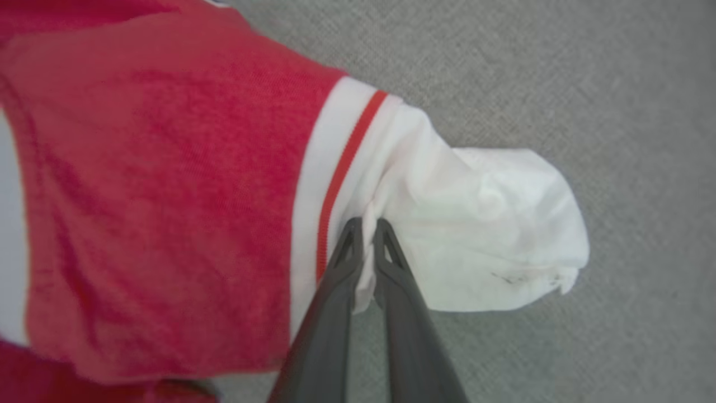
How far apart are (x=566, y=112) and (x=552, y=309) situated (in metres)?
0.072

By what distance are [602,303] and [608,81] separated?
0.271ft

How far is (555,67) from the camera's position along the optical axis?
93 mm

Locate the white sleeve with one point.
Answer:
[481, 219]

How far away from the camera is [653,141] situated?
0.323ft

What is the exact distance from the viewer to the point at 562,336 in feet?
0.332

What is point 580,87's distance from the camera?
9.4 cm

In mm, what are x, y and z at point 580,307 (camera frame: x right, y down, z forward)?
(84, 40, 101)

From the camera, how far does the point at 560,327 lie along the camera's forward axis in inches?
3.96

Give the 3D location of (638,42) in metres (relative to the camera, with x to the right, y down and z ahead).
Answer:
(0.105, -0.060, 0.096)

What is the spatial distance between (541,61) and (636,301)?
0.325 feet

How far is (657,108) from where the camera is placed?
98 mm

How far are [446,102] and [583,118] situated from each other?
49mm

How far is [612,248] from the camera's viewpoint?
10.0cm

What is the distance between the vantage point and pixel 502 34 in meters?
0.094
